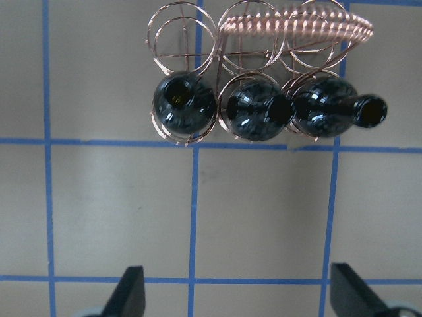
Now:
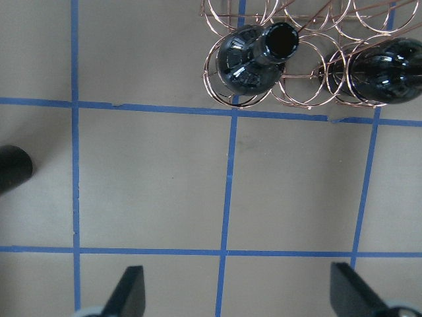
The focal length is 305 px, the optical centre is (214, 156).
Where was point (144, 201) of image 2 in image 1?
[113, 231]
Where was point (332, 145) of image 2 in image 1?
[294, 173]
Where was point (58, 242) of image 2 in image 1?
[34, 270]
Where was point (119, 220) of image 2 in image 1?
[90, 249]
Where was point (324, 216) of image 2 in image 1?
[290, 243]
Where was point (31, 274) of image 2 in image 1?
[10, 302]
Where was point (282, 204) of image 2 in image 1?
[247, 231]
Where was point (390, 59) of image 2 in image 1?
[316, 96]
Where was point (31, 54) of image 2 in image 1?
[8, 98]
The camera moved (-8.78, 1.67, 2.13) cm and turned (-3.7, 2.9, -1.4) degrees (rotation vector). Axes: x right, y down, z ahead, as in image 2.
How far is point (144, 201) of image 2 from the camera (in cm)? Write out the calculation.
Same point in image 1: (113, 231)
Lens distortion: small
Without the rotation = (113, 231) rotated by (3.7, -2.9, 1.4) degrees = (95, 209)
Shift in x = 95 − 144 = -49 px
Pixels from centre = 95 − 214 = -119 px
Depth = (focal length × move right − pixels from centre × move ahead) ÷ shift = (305 × (-8.78) − (-119) × 2.13) ÷ (-49) = (-2677.9 − (-253.47)) ÷ (-49) = -2424.43 ÷ (-49) = 49.5 cm
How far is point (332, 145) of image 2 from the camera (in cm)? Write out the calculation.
Same point in image 1: (294, 173)
Lens distortion: small
Without the rotation = (294, 173) rotated by (3.7, -2.9, 1.4) degrees = (277, 155)
Shift in x = 277 − 332 = -55 px
Pixels from centre = 277 − 214 = 63 px
Depth = (focal length × move right − pixels from centre × move ahead) ÷ shift = (305 × (-8.78) − 63 × 2.13) ÷ (-55) = (-2677.9 − 134.19) ÷ (-55) = -2812.09 ÷ (-55) = 51.1 cm
